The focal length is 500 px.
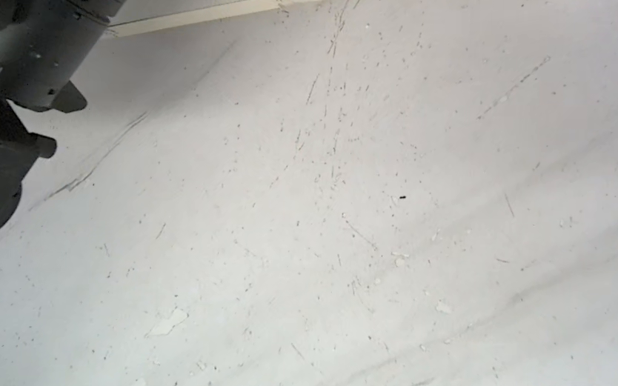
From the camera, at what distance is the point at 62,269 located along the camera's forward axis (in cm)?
45.3

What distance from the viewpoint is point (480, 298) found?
0.29 m

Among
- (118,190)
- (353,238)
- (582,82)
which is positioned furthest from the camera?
(118,190)

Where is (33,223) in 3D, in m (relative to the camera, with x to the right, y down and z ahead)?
(-0.240, 0.021, 0.479)

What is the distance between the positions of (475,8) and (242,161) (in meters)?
0.20

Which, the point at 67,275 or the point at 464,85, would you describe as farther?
the point at 67,275

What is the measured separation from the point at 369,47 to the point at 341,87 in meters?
0.03

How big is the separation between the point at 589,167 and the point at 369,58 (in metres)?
0.16

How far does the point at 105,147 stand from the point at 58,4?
0.787ft

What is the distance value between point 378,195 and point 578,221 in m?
0.12

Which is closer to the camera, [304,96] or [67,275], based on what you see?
[304,96]

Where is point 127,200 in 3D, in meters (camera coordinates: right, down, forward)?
(-0.145, 0.003, 0.430)

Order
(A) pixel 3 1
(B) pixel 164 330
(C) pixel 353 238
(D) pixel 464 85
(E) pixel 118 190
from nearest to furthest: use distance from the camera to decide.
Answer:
(A) pixel 3 1 → (D) pixel 464 85 → (C) pixel 353 238 → (B) pixel 164 330 → (E) pixel 118 190

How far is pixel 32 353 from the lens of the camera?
455 millimetres

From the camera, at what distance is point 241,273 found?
36.7 centimetres

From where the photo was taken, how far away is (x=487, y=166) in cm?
29.4

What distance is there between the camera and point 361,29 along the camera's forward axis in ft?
1.14

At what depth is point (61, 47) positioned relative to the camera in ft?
0.77

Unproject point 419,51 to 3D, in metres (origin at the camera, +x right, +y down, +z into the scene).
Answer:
(0.076, -0.090, 0.324)

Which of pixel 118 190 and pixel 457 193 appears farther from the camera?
pixel 118 190

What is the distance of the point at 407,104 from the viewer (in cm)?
32.4

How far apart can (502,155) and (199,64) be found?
0.25 meters

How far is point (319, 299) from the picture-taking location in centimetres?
33.6
